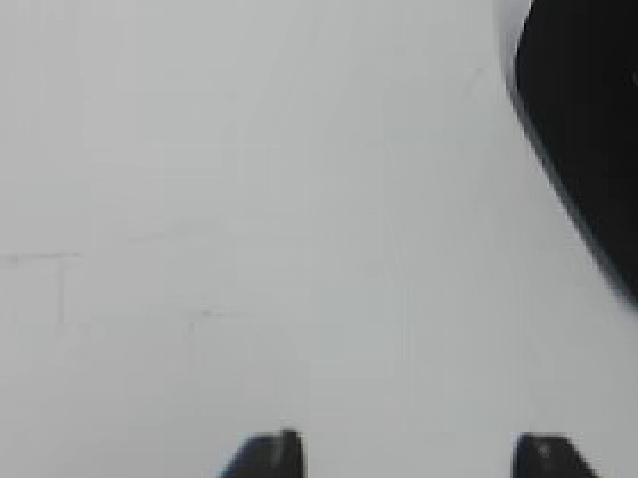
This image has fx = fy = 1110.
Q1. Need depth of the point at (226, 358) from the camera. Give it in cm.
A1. 40.6 centimetres

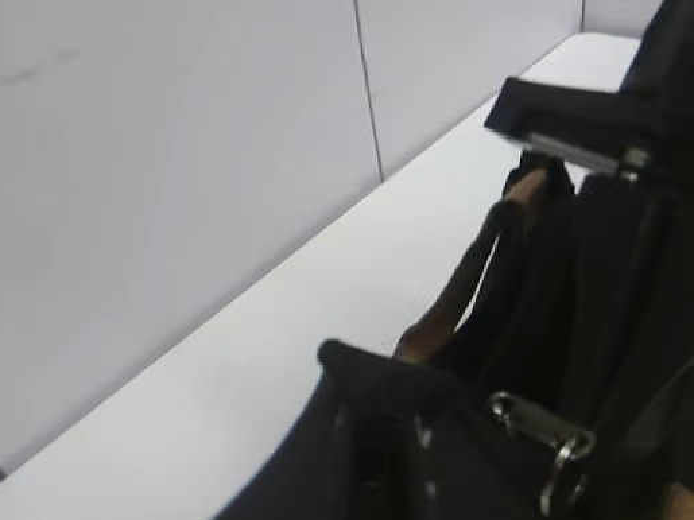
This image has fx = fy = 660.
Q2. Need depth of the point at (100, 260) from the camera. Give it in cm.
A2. 42.4 centimetres

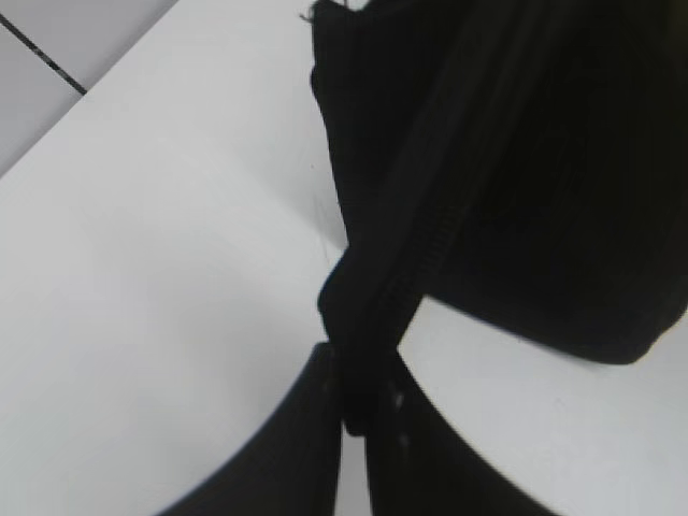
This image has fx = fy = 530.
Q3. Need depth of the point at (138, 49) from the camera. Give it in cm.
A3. 35.8 centimetres

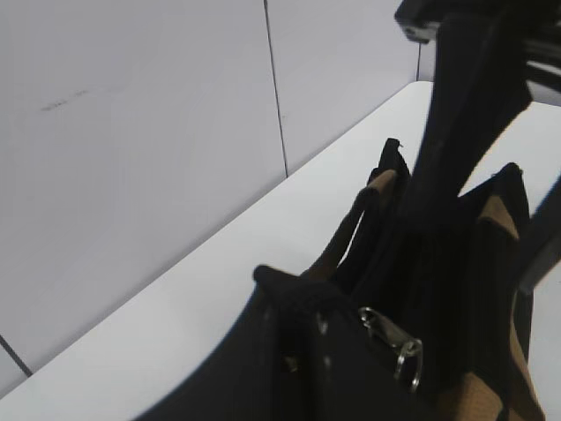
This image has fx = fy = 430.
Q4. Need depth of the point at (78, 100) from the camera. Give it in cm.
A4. 36.2 centimetres

